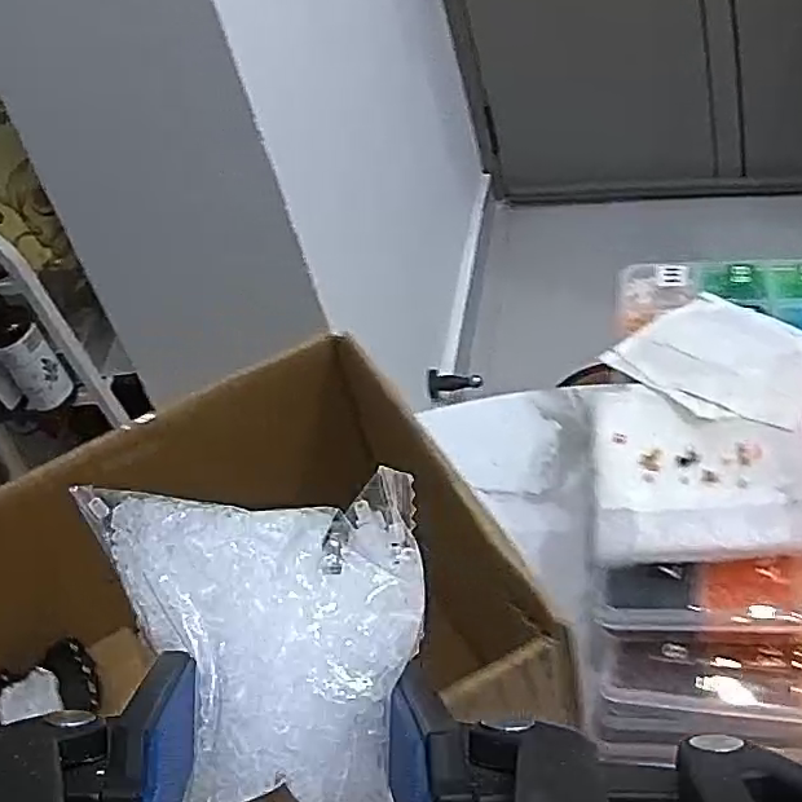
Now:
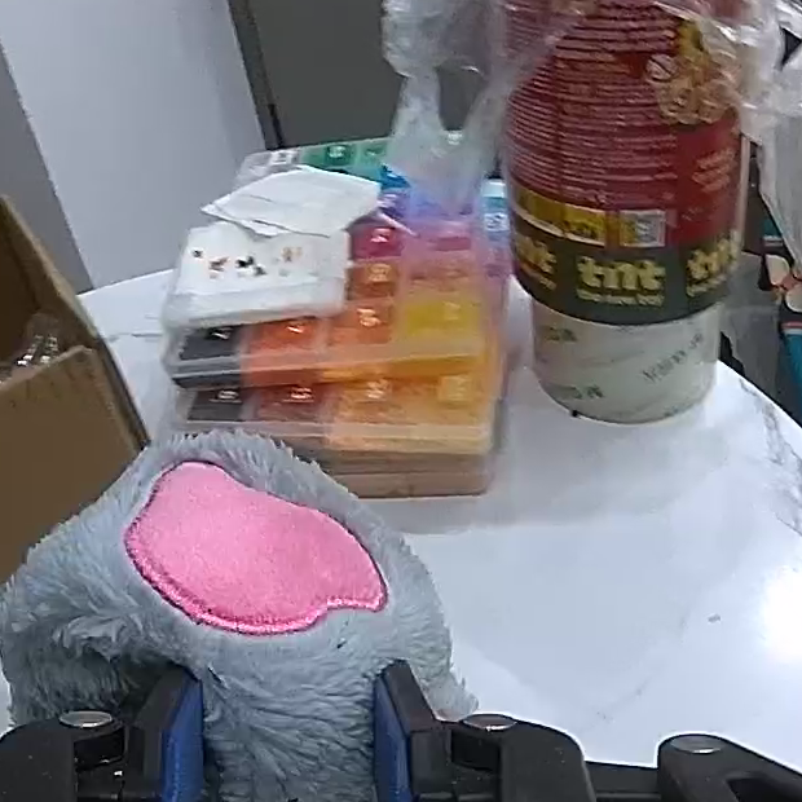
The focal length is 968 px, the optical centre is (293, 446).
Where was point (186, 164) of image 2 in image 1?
[417, 181]
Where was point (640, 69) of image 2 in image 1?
out of view
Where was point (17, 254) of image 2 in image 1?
[356, 398]
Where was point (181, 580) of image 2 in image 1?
out of view
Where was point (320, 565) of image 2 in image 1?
out of view
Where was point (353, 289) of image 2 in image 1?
out of view
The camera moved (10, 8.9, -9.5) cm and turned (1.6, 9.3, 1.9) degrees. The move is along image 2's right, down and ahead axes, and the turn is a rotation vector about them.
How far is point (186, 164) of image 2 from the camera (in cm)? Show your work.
Same point in image 1: (417, 181)
Lens distortion: too large to triangulate
Depth by eye ≈ 145.8 cm
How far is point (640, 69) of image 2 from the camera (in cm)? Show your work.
Same point in image 1: out of view, so can't triangulate
Depth by eye ≈ 28.6 cm
